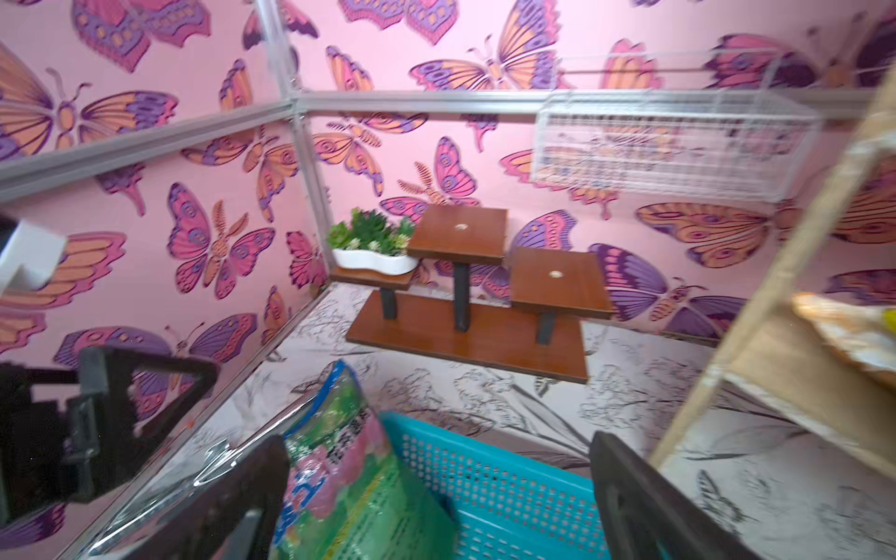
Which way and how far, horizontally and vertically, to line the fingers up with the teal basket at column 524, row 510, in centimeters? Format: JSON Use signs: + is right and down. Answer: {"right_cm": 9.9, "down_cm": 31.5}
